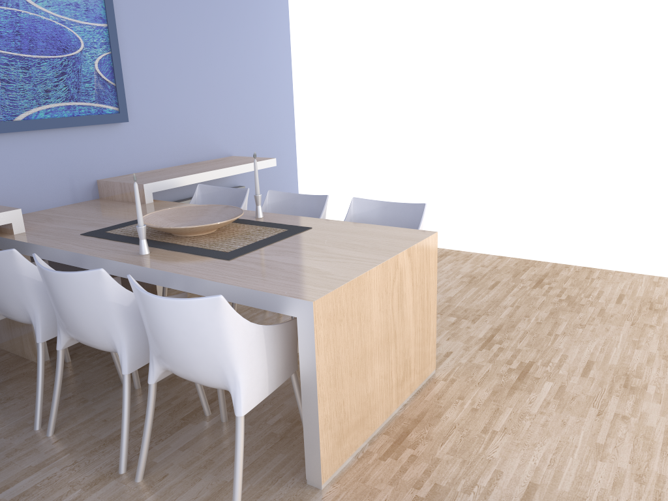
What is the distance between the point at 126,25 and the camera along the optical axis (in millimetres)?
3824

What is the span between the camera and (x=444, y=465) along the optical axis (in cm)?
217

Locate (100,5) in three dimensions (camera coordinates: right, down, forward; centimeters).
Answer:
(-144, -151, 357)

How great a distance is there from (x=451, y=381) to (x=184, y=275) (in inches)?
54.3

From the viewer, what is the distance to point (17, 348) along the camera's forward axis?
10.5 feet

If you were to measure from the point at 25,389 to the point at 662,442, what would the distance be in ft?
9.39

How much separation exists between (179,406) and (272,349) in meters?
0.91

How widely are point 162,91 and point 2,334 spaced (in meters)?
1.95

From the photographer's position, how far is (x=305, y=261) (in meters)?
2.30

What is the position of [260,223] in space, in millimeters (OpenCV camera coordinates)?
(-373, -138, 2942)

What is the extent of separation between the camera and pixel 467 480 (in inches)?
82.1

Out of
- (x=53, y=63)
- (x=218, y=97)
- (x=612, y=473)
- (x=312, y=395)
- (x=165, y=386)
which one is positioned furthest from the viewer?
(x=218, y=97)

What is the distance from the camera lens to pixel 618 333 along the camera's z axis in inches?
127

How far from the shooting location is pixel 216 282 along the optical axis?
2.09 m

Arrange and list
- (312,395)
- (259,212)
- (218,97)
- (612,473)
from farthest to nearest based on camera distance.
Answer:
1. (218,97)
2. (259,212)
3. (612,473)
4. (312,395)

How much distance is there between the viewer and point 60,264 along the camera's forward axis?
3641 mm

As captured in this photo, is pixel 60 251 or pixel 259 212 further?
pixel 259 212

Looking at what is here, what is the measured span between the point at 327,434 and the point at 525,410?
97 centimetres

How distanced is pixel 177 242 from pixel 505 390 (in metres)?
1.66

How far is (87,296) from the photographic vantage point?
2103mm

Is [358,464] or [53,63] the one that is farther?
[53,63]

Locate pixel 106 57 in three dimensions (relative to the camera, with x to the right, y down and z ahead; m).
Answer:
(-1.44, -1.22, 3.65)

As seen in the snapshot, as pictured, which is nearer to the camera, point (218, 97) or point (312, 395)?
point (312, 395)
